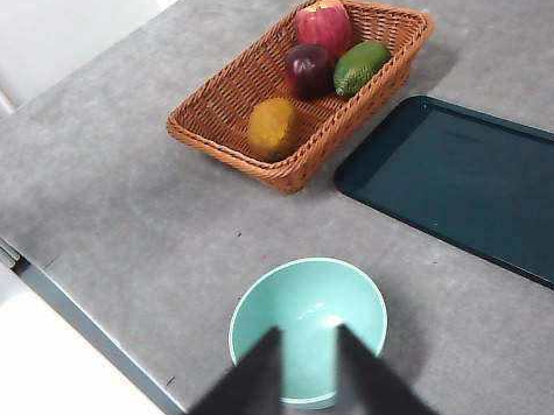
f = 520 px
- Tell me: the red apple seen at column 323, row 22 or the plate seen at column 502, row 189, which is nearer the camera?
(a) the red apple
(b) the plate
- (b) the plate
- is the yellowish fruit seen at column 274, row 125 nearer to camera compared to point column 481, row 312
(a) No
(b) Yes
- (a) No
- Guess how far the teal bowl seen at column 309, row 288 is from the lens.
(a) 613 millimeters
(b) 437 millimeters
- (b) 437 millimeters
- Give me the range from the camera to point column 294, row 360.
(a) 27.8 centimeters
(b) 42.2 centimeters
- (b) 42.2 centimeters
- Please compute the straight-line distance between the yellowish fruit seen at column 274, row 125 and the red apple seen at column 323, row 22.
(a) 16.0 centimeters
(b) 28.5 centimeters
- (a) 16.0 centimeters
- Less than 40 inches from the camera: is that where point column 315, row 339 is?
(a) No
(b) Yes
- (b) Yes
